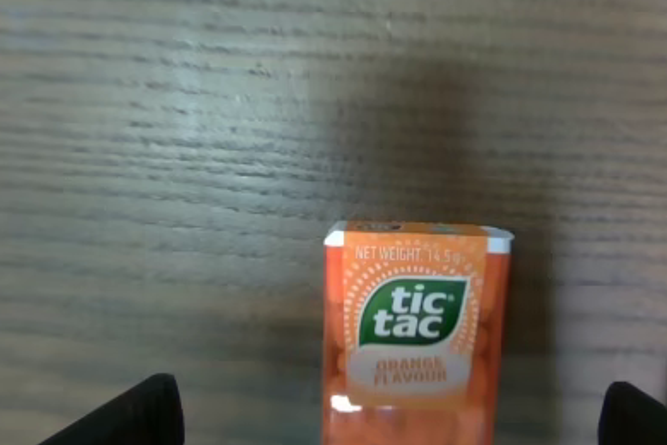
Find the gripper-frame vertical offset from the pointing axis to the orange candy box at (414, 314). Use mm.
Roughly 8 mm up.
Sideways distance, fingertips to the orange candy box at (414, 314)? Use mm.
It's 5 mm to the right.
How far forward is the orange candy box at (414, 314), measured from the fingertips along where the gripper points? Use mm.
Estimated 19 mm.
